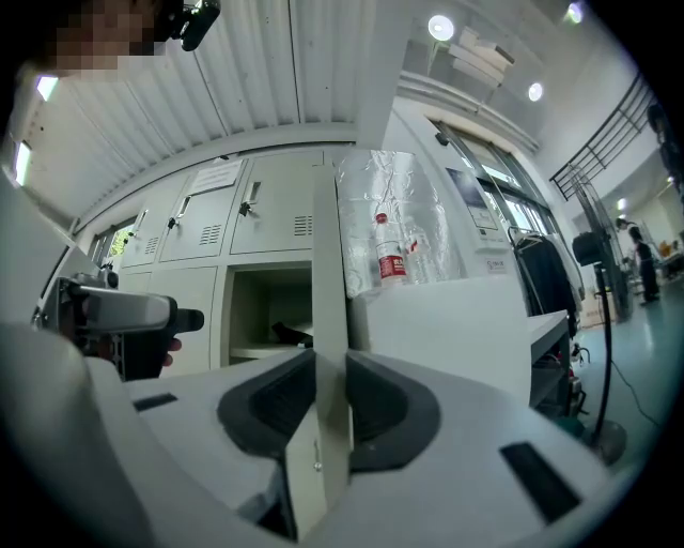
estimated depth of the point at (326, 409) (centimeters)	9.8
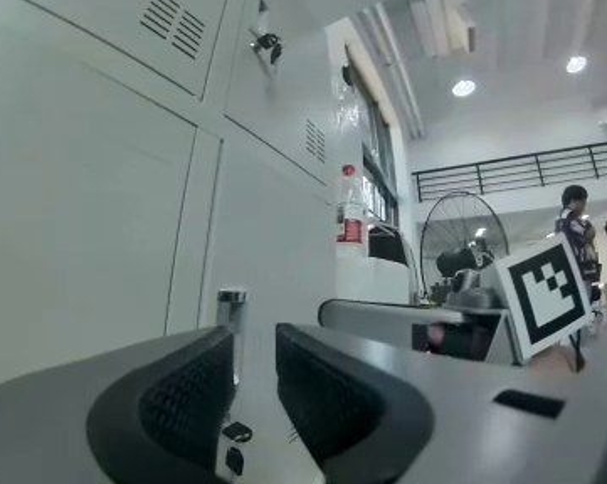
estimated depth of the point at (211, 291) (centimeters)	22.7
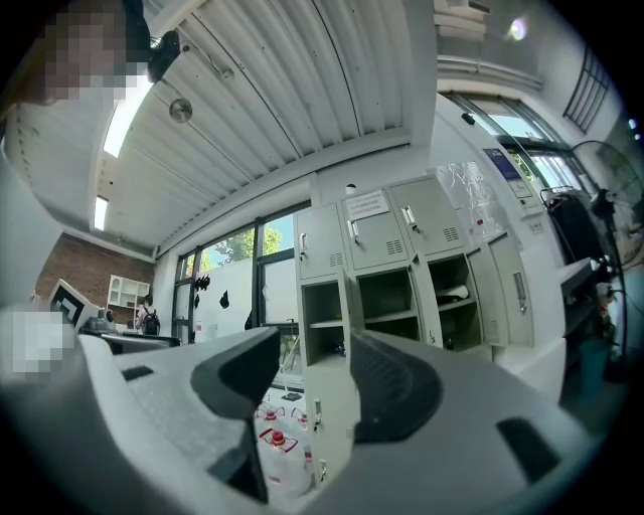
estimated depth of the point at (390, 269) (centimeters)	66.4
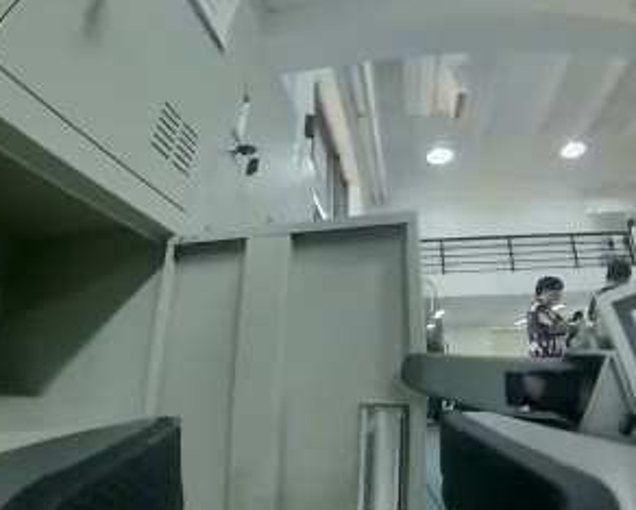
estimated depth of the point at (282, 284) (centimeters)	28.3
